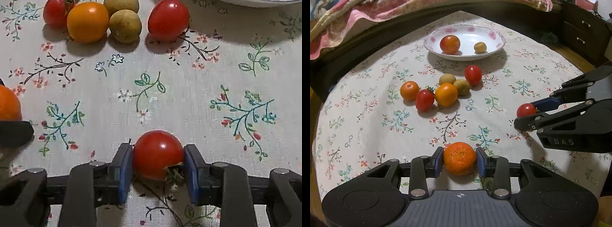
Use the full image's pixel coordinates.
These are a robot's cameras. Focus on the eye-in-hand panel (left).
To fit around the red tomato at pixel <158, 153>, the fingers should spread three centimetres.
